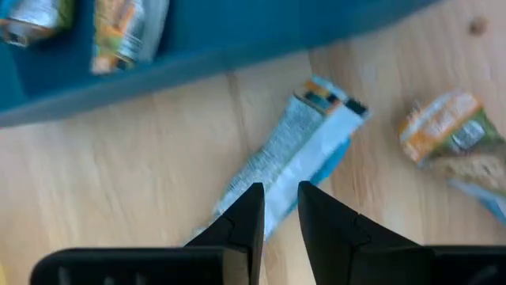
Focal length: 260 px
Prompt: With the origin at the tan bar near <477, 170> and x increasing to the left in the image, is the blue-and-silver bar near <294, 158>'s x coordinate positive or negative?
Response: positive

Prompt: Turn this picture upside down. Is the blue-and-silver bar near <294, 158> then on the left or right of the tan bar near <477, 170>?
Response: right

